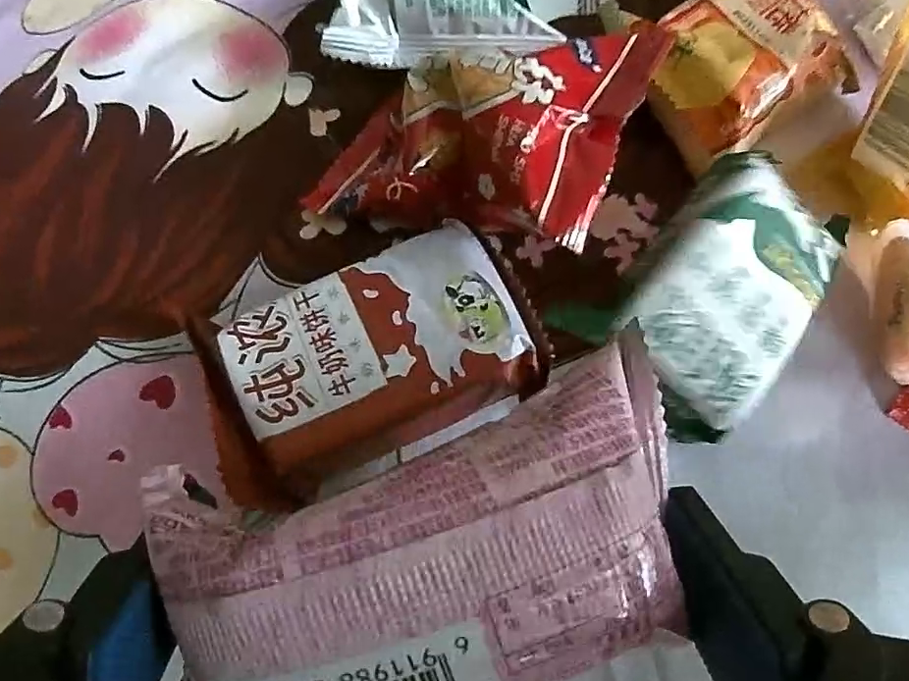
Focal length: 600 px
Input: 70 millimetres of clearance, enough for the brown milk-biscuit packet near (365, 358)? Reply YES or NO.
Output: YES.
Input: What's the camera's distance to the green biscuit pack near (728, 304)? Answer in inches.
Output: About 4.9 inches.
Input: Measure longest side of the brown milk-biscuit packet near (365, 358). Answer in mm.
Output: About 63 millimetres.
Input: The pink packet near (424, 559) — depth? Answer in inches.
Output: About 3.2 inches.
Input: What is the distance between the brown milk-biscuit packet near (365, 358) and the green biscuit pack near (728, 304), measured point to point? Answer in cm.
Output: About 8.2 centimetres.
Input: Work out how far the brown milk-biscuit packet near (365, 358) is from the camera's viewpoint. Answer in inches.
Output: About 4.9 inches.
